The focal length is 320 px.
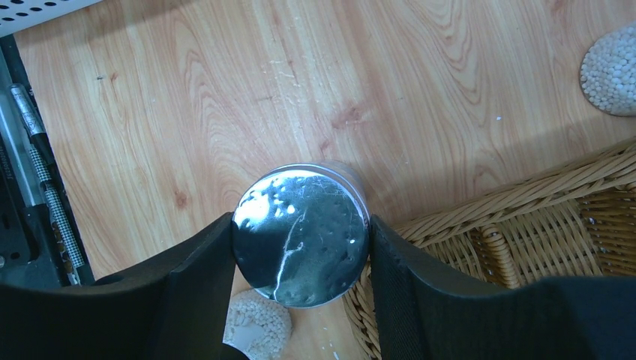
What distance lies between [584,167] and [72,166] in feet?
1.369

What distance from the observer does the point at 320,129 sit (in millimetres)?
274

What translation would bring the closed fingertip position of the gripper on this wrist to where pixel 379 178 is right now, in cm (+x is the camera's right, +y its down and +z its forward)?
(6.0, -1.9, 12.0)

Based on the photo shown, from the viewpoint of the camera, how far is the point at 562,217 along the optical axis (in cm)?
24.4

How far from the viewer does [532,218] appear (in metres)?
0.246

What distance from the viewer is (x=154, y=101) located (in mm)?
295

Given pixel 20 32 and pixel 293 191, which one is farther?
pixel 20 32

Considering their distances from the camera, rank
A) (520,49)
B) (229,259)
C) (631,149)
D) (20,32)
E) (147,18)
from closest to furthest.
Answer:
(229,259) < (631,149) < (520,49) < (147,18) < (20,32)

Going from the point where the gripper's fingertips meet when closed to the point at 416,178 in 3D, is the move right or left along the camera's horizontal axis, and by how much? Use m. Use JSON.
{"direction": "right", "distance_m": 0.090}

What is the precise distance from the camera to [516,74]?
0.248 meters

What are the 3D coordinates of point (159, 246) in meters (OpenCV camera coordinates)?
(-0.148, 0.065, 0.305)

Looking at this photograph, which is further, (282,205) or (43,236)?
(43,236)

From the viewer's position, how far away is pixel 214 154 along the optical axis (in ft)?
0.950

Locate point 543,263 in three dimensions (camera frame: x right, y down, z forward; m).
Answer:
(0.179, 0.067, 0.250)

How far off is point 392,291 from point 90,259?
37.3 cm

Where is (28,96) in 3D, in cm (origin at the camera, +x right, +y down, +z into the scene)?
(-28.7, -8.2, 32.0)

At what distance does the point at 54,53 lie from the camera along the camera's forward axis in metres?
0.306

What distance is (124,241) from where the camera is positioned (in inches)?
12.19

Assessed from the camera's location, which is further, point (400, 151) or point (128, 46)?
point (128, 46)

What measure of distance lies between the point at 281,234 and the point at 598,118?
26.9 cm

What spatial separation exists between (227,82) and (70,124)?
16.6 cm

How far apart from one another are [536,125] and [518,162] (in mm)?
31

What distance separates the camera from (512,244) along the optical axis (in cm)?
24.9

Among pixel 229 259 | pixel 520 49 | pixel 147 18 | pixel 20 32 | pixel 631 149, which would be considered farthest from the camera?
pixel 20 32

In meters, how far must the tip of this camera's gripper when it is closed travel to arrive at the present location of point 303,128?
0.141

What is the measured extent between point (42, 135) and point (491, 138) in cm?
42.1

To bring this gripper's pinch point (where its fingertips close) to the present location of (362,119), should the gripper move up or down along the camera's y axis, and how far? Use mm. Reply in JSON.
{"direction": "up", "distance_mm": 68}
